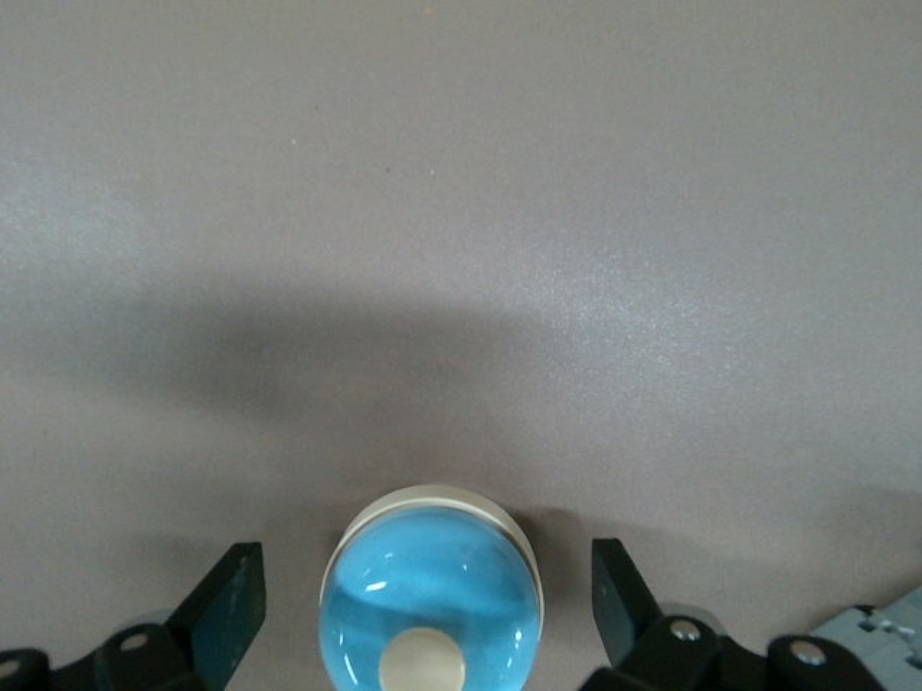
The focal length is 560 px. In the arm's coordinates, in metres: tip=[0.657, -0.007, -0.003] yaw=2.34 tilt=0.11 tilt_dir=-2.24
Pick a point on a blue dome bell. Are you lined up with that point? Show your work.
Blue dome bell: at (430, 602)
Where the gripper would land: (427, 550)
Error right in the picture ≈ 0.003 m
Error up in the picture ≈ -0.001 m
Picture right, in the arm's axes = (cos(yaw), sin(yaw)) = (cos(2.34), sin(2.34)) = (-0.696, 0.718)
Picture up, in the arm's axes = (-sin(yaw), cos(yaw)) = (-0.718, -0.696)
Move = error right × picture right + error up × picture up = 0.003 × (-0.696, 0.718) + (-0.001) × (-0.718, -0.696) = (-0.001, 0.003) m
Goal = tip + move = (0.657, -0.007) + (-0.001, 0.003) = (0.656, -0.004) m
Distance to move = √((-0.001)² + 0.003²) = 0.003 m
Lined up (within 0.02 m)? 0.003 < 0.02, so yes
